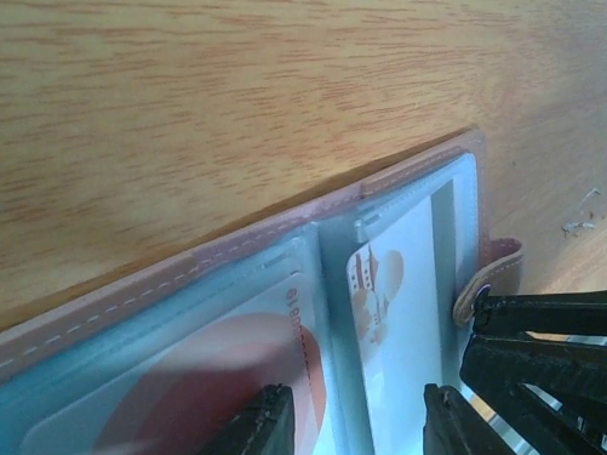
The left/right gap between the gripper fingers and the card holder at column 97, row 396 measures 3.8cm to the left.
